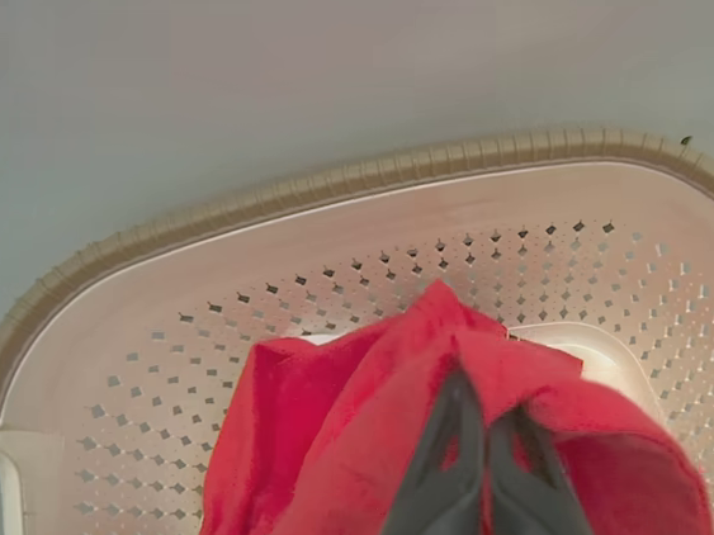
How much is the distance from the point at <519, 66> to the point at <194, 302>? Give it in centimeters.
Roughly 14.5 cm.

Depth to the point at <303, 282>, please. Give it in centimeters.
Roughly 24.8 cm.

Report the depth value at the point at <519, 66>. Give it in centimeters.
Roughly 19.4 cm.

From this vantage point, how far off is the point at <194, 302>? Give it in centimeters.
Roughly 24.9 cm.

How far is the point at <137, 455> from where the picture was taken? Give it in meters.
Roughly 0.265 m.

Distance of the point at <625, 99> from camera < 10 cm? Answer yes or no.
No.

